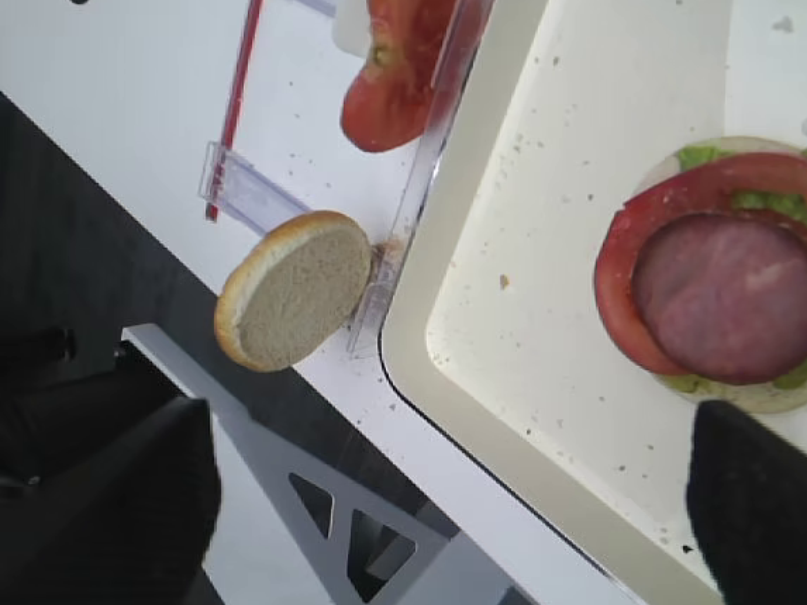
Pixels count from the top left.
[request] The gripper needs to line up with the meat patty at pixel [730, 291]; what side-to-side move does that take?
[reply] Right 8.8 cm
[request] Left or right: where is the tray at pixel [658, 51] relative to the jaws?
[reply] Right
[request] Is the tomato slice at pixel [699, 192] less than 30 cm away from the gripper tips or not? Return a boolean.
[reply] True
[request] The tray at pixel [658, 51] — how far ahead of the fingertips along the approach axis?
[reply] 17.2 cm
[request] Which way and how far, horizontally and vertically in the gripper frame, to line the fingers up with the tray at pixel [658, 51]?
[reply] Right 7.8 cm, up 5.3 cm
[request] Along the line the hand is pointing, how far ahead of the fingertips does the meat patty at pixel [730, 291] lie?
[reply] 10.1 cm
